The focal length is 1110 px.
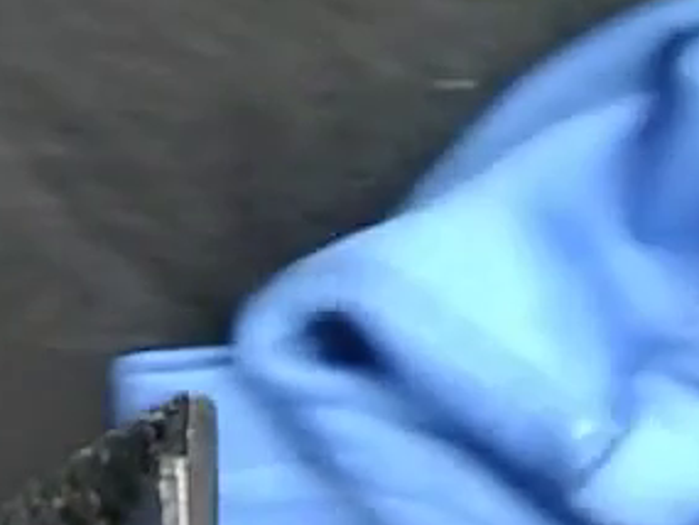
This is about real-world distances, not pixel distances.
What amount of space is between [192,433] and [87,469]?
0.043ft

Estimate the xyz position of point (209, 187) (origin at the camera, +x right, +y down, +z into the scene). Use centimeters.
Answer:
(-1.9, -1.0, 14.9)

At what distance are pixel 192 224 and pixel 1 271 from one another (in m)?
0.029

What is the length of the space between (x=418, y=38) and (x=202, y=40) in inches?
1.08

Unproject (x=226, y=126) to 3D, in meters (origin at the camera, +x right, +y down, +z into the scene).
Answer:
(-0.016, -0.018, 0.146)

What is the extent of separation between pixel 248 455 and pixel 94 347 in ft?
0.138

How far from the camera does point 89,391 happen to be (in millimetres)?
161

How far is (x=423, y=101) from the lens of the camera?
0.475 feet

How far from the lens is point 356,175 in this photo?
0.148m

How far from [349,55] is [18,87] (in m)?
0.044

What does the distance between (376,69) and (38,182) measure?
0.048m

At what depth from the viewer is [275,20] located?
14.1cm

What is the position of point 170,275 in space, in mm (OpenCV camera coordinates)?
(-25, 2, 154)

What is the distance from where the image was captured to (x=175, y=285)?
0.155m

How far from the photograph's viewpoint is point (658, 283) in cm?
12.5

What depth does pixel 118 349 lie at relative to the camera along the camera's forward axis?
15.9 centimetres

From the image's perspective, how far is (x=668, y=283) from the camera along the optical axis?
12.6 centimetres

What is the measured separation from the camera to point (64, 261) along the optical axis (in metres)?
0.154
